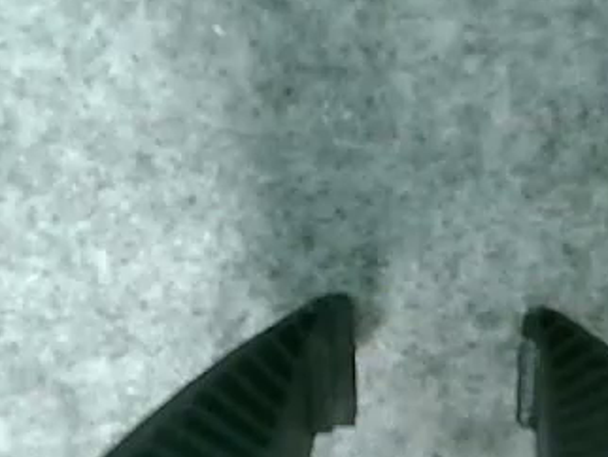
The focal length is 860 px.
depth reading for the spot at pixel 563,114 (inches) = 4
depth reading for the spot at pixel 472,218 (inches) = 5
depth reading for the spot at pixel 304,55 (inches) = 4
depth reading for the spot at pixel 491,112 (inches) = 4
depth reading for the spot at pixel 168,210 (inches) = 5
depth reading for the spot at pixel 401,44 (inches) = 4
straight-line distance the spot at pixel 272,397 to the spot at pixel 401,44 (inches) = 2
